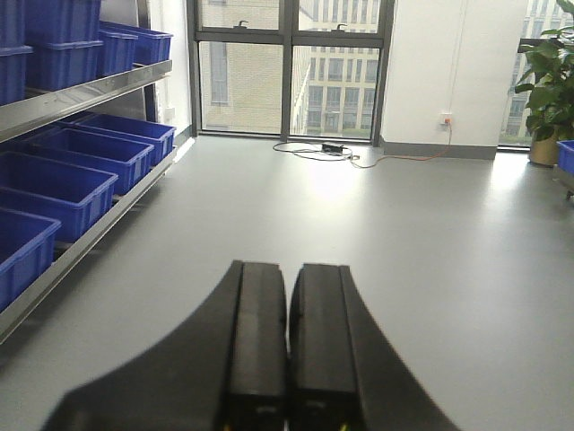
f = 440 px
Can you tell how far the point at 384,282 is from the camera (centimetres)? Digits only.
190.7
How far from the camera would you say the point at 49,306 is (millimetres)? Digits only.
1640
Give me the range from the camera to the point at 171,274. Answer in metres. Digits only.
1.865
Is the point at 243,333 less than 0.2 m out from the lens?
yes
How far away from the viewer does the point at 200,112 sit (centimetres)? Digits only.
376.4
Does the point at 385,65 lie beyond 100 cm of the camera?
yes
